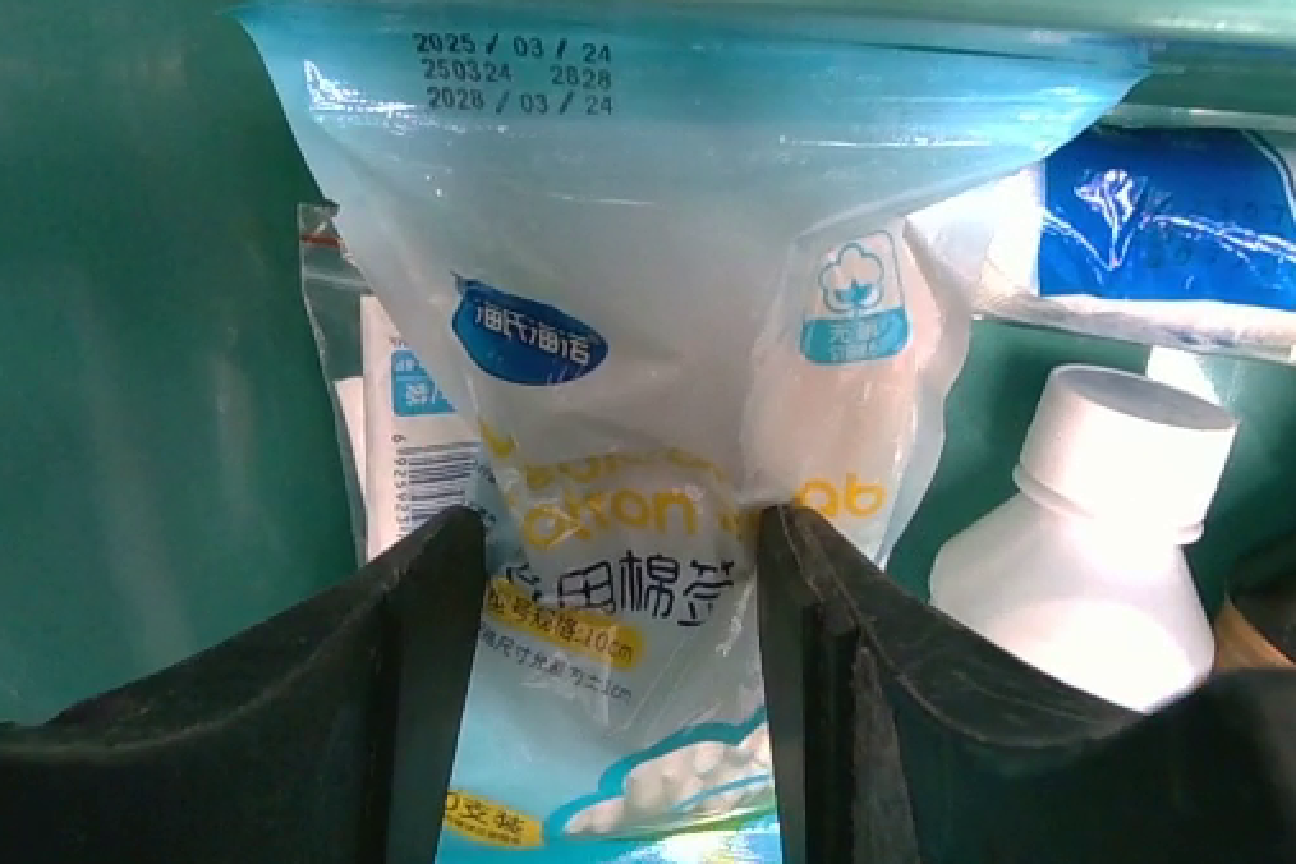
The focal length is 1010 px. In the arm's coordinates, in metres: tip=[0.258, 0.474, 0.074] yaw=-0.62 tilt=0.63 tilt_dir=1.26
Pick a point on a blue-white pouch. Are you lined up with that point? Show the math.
Blue-white pouch: pixel (630, 233)
Going straight down, the gripper lands at: (619, 523)
Error right in the picture ≈ 0.007 m
Error up in the picture ≈ 0.045 m
Picture right, in the arm's axes = (cos(yaw), sin(yaw)) = (cos(-0.62), sin(-0.62)) = (0.814, -0.581)
Picture up, in the arm's axes = (-sin(yaw), cos(yaw)) = (0.581, 0.814)
Move = error right × picture right + error up × picture up = 0.007 × (0.814, -0.581) + 0.045 × (0.581, 0.814) = (0.032, 0.033) m
Target = tip + move = (0.258, 0.474) + (0.032, 0.033) = (0.290, 0.507) m
Length of the move = √(0.032² + 0.033²) = 0.046 m
Lined up (within 0.02 m)? 0.046 ≥ 0.02, so no
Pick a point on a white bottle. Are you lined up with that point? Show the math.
White bottle: pixel (1067, 578)
Going straight down, the gripper lands at: (619, 523)
Error right in the picture ≈ 0.067 m
Error up in the picture ≈ -0.010 m
Picture right, in the arm's axes = (cos(yaw), sin(yaw)) = (cos(-0.62), sin(-0.62)) = (0.814, -0.581)
Picture up, in the arm's axes = (-sin(yaw), cos(yaw)) = (0.581, 0.814)
Move = error right × picture right + error up × picture up = 0.067 × (0.814, -0.581) + (-0.010) × (0.581, 0.814) = (0.049, -0.047) m
Target = tip + move = (0.258, 0.474) + (0.049, -0.047) = (0.307, 0.427) m
Length of the move = √(0.049² + (-0.047)²) = 0.068 m
Lined up (within 0.02 m)? 0.068 ≥ 0.02, so no
